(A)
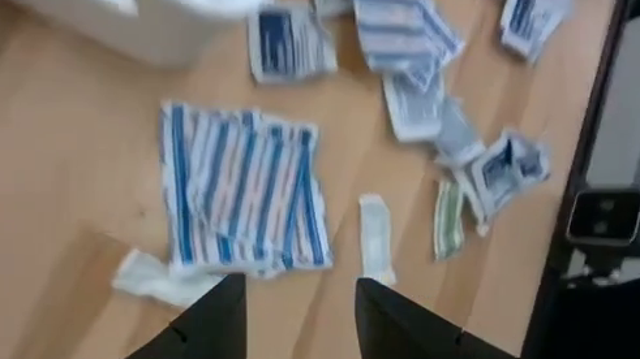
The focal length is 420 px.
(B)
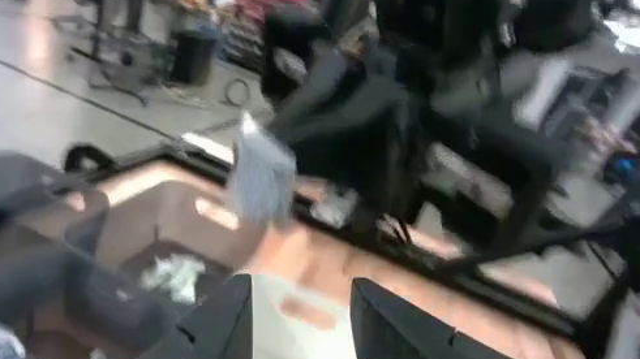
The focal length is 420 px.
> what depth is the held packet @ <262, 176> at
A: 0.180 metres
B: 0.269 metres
A
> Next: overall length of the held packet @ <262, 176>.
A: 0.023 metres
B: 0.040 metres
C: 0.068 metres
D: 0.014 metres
B
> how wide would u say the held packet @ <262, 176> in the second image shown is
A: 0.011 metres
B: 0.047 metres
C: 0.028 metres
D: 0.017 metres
C
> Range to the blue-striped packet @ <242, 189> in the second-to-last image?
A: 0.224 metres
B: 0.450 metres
A
